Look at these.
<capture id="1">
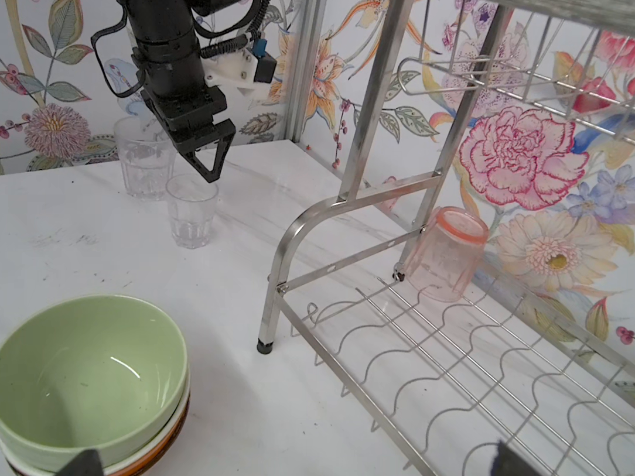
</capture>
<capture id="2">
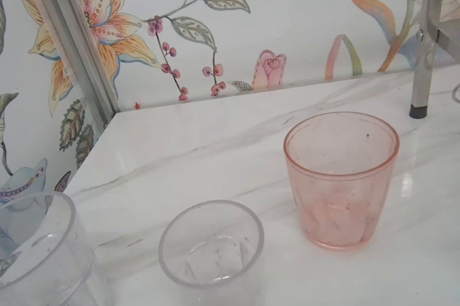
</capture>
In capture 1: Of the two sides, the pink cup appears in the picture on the right.
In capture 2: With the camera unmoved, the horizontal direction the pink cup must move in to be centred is left.
